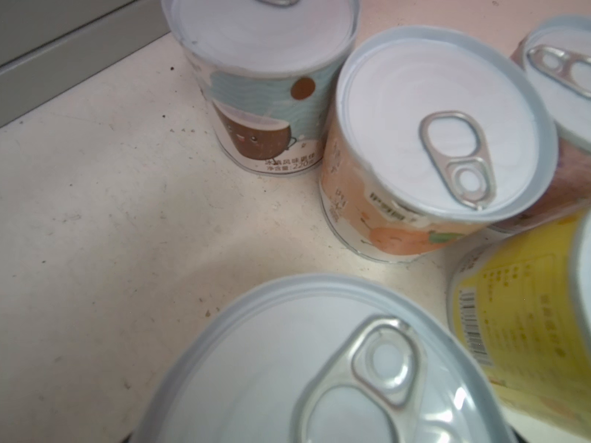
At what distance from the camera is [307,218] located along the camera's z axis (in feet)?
0.435

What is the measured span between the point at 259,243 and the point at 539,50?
144mm

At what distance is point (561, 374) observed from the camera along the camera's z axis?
0.213 feet

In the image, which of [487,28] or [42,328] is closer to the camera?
[42,328]

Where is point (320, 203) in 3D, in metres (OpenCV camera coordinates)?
(0.014, -0.009, 0.135)

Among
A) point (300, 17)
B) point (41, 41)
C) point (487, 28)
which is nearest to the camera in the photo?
point (300, 17)

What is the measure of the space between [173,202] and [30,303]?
6.9 cm

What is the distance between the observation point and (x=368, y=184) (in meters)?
0.076

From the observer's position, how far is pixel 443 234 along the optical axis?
8.0 centimetres

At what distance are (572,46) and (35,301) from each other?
0.252 m

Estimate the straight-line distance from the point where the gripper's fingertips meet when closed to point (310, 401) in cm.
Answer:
4.3

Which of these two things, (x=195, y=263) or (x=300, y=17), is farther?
(x=195, y=263)

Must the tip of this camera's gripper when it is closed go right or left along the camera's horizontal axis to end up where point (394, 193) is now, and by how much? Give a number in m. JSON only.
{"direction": "right", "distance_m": 0.021}

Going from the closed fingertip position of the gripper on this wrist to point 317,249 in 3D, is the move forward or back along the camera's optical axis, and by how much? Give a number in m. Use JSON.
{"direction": "forward", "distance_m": 0.032}

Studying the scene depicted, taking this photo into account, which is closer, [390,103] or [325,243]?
[390,103]

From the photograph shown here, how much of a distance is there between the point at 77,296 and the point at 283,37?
5.31 inches

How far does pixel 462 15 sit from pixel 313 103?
0.195 metres

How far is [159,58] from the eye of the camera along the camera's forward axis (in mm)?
168

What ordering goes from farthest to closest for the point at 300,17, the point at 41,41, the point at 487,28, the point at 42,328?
1. the point at 487,28
2. the point at 41,41
3. the point at 42,328
4. the point at 300,17

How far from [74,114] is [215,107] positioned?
0.102m

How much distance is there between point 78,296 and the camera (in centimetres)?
12.1

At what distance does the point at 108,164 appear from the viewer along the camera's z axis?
0.142 meters

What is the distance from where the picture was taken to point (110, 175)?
14.0 cm

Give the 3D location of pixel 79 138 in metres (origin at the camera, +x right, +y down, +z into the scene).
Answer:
(-0.118, -0.043, 0.147)

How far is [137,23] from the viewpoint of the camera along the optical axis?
160 mm

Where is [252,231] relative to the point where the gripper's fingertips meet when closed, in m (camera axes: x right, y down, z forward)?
(-0.030, -0.044, 0.036)

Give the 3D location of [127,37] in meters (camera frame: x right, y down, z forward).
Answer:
(-0.102, -0.106, 0.161)
